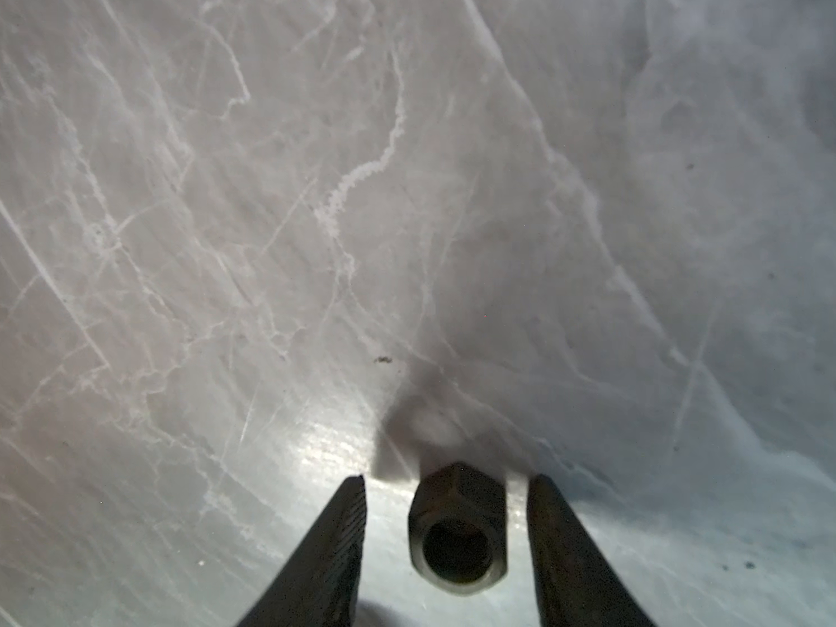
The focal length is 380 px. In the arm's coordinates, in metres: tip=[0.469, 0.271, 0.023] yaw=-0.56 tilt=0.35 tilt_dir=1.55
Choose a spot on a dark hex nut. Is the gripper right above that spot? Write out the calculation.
Dark hex nut: pixel (458, 531)
Spot straight below the gripper: (441, 496)
Offset right in the image ≈ 0.005 m
Offset up in the image ≈ -0.006 m
Image right, in the arm's axes = (cos(yaw), sin(yaw)) = (cos(-0.56), sin(-0.56)) = (0.847, -0.531)
Image up, in the arm's axes = (-sin(yaw), cos(yaw)) = (0.531, 0.847)
Move = offset right * image right + offset up * image up = 0.005 * (0.847, -0.531) + (-0.006) * (0.531, 0.847) = (0.001, -0.008) m
Target = tip + move = (0.469, 0.271) + (0.001, -0.008) = (0.470, 0.263) m
Length of the move = sqrt(0.001^2 + (-0.008)^2) = 0.008 m
Lined up (within 0.02 m)? 0.008 < 0.02, so yes
